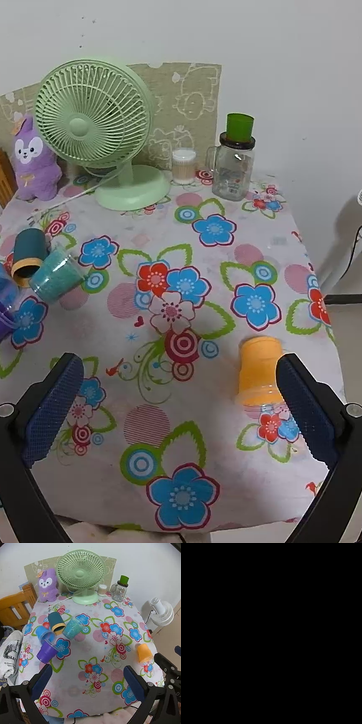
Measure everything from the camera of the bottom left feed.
Query: So how far is the green desk fan at 81,575 from the purple cup at 47,653? Don't use digits.
Result: Thirty-four centimetres
Query: Does the glittery teal cup at 73,630 surpass 21 centimetres in width? Answer yes or no.
Result: No
Query: The green lid at 124,579 and the green desk fan at 81,575: which one is nearer to the camera?
Result: The green desk fan
